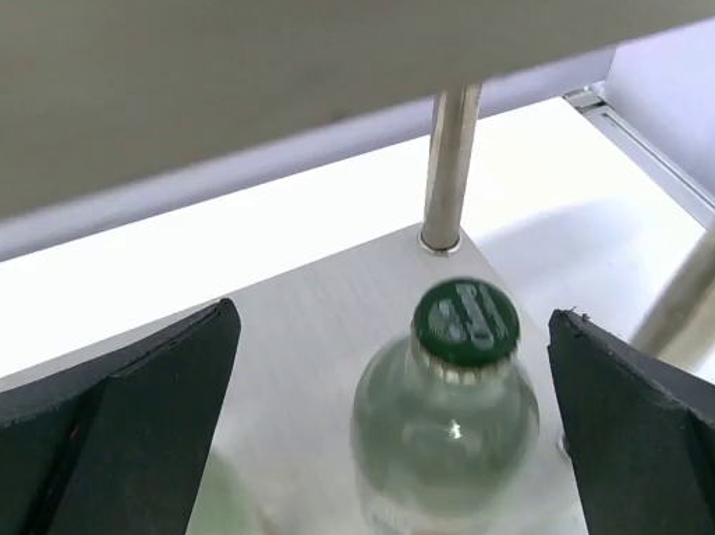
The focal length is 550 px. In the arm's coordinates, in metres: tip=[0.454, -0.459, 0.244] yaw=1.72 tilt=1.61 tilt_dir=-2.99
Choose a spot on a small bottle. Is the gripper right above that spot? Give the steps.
Small bottle: pixel (445, 424)
Where the gripper would land: (388, 360)
Offset right in the picture ≈ 0.017 m
Offset up in the picture ≈ -0.021 m
Picture right, in the arm's axes = (cos(yaw), sin(yaw)) = (cos(1.72), sin(1.72)) = (-0.149, 0.989)
Picture up, in the arm's axes = (-sin(yaw), cos(yaw)) = (-0.989, -0.149)
Move = offset right × picture right + offset up × picture up = 0.017 × (-0.149, 0.989) + (-0.021) × (-0.989, -0.149) = (0.018, 0.020) m
Goal = tip + move = (0.454, -0.459) + (0.018, 0.020) = (0.472, -0.439) m
Length of the move = √(0.018² + 0.020²) = 0.027 m
Lined up (within 0.02 m)? 0.027 ≥ 0.02, so no
